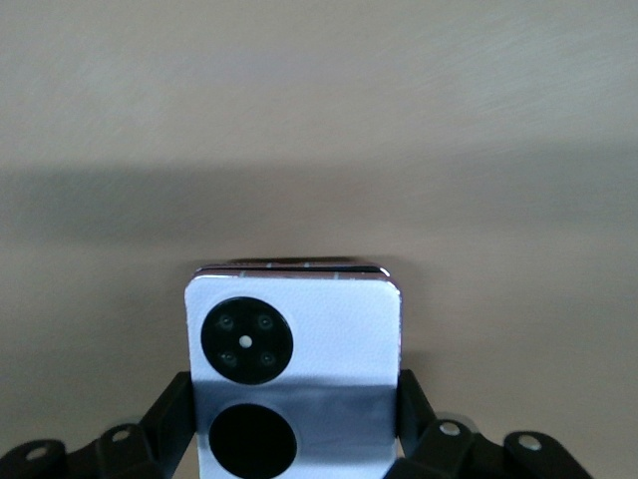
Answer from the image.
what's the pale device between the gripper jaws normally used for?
It's normally used for making calls, messaging and taking photos.
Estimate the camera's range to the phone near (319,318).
4.9 inches.
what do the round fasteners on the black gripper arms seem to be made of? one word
Metal
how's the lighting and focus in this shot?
It's a bit dim and soft, with a broad shadow band across the background.
